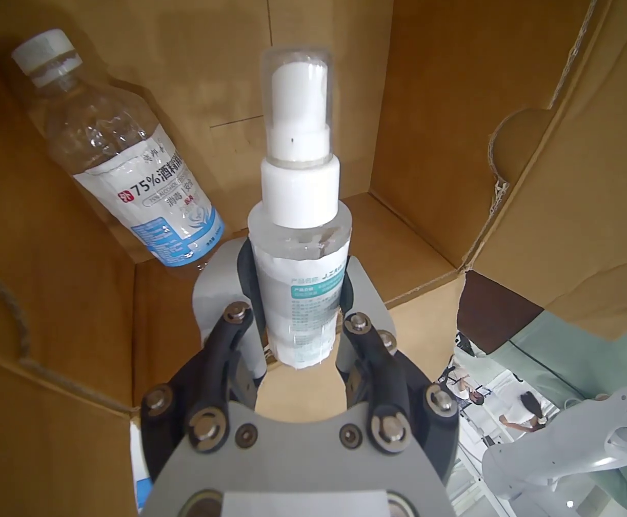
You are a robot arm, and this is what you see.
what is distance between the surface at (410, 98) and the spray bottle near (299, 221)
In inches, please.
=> 8.0 inches.
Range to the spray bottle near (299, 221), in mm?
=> 93 millimeters.
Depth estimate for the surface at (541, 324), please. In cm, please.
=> 61.5 centimeters.
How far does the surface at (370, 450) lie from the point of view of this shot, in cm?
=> 5.3 centimeters.
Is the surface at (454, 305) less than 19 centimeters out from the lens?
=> No.
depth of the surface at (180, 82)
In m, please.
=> 0.171 meters.
